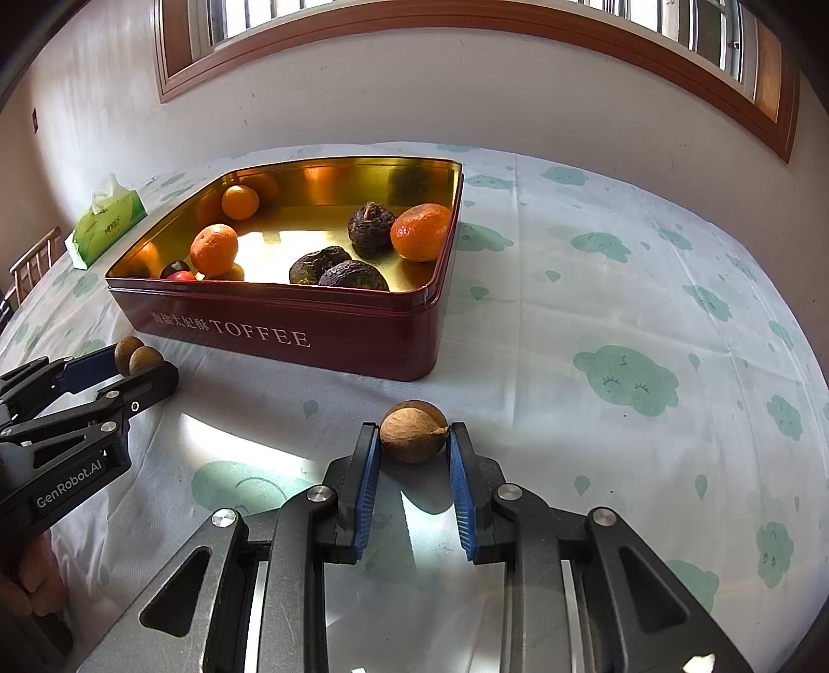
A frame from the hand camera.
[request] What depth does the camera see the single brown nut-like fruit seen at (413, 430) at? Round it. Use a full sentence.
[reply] In camera coordinates, the single brown nut-like fruit seen at (413, 430) has a depth of 11 centimeters.
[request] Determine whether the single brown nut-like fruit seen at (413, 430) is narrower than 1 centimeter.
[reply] No.
